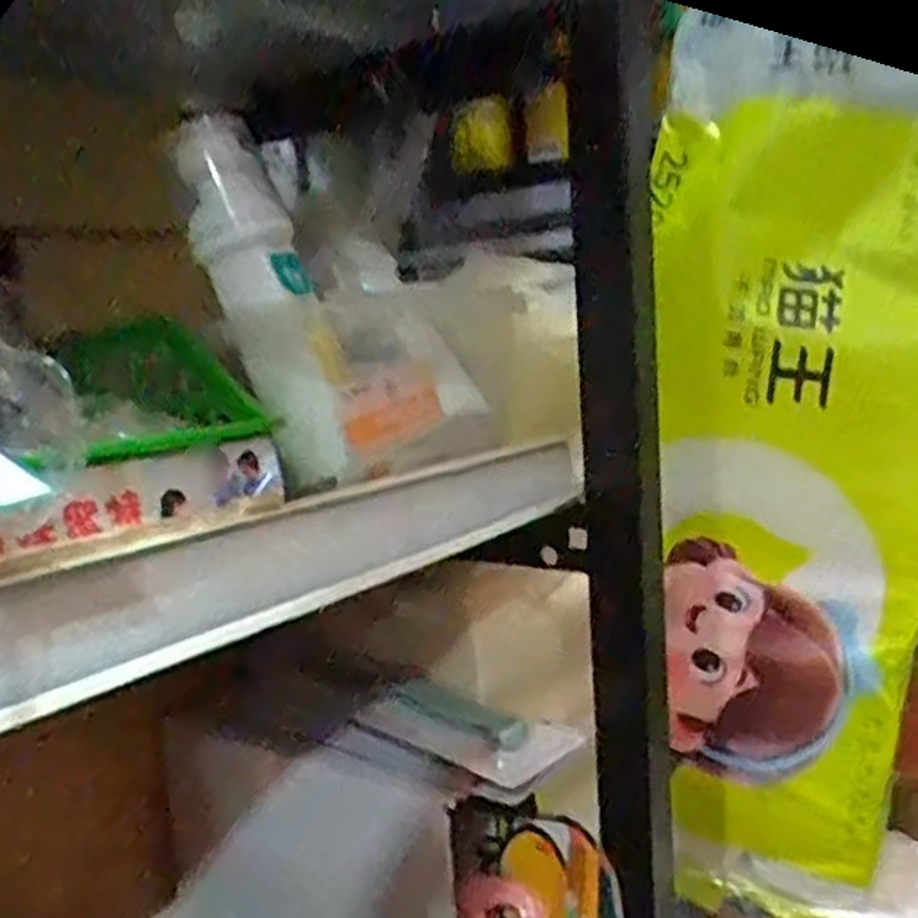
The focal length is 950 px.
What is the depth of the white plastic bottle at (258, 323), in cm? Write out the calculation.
Opposite edges: (193, 118), (341, 480)
Real span ≈ 15.8 cm
Apparent span = √((341 − 193)² + (480 − 118)²) = 391 px
Distance from the camera = focal length × real span ÷ apparent span = 950 × 15.8 ÷ 391 = 38.4 cm
